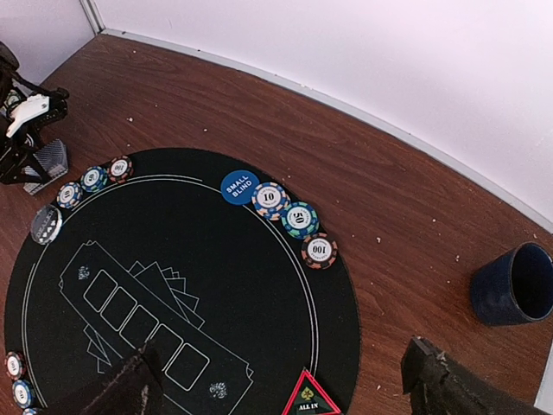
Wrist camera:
<question>how far left-right is the blue button relative to the hand
Reply in plain English.</question>
<answer>Probably 5.4 cm to the left.</answer>
<question>I need the approach-axis distance from the fingertips to the blue button. Reply in plain English.</question>
<answer>27.7 cm ahead.</answer>
